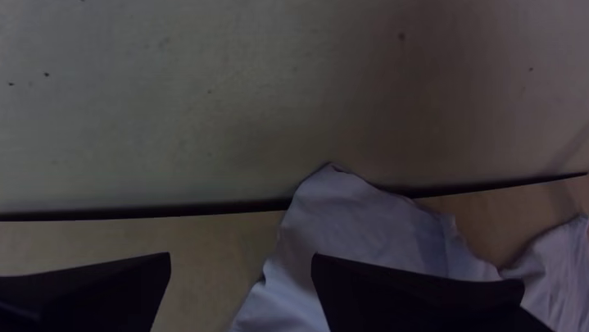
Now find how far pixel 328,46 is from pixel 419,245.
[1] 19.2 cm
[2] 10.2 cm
[1]
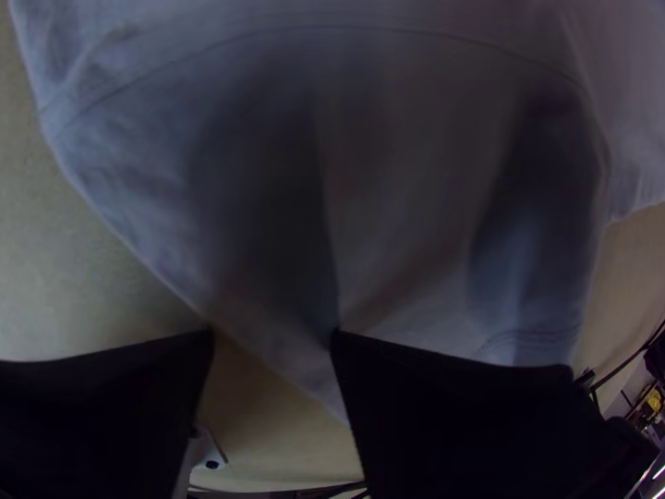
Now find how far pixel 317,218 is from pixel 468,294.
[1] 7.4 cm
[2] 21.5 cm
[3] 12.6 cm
[1]
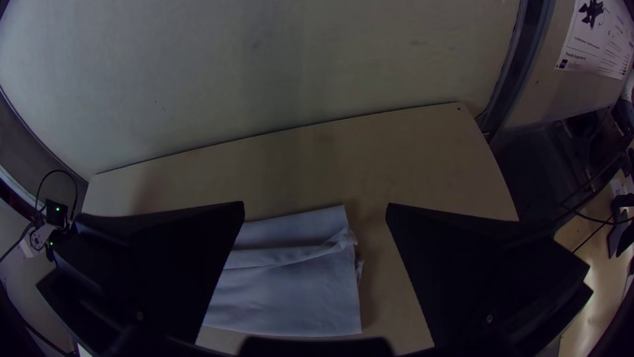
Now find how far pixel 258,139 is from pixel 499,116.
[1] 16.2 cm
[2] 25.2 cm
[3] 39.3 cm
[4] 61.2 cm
[4]
